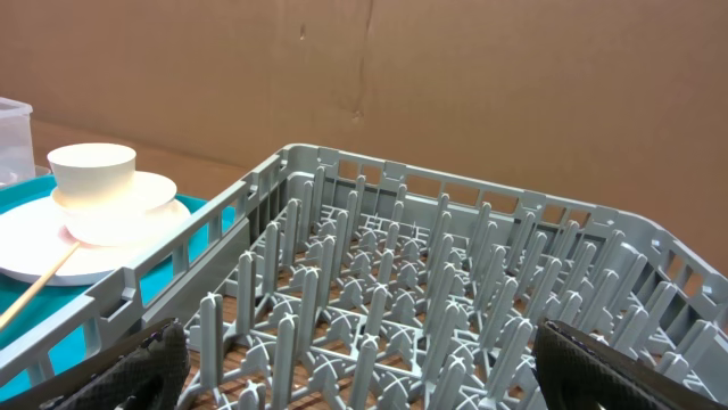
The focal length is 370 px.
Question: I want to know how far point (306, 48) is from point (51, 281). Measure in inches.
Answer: 17.1

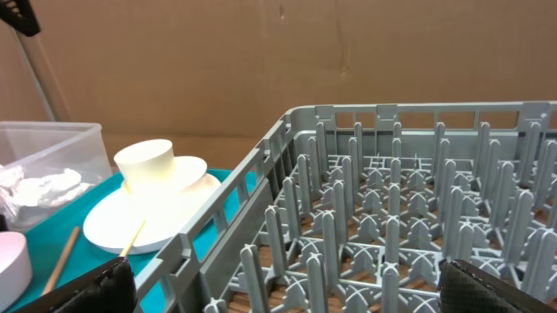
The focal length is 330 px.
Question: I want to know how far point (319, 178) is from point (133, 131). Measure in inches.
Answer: 23.0

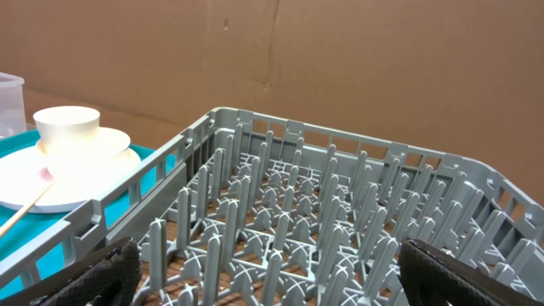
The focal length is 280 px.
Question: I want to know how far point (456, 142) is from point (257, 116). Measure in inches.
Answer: 15.1

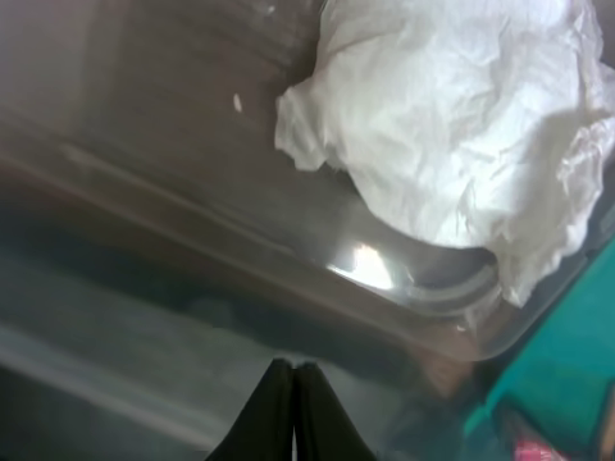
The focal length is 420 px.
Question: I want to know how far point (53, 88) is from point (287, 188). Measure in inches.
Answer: 4.0

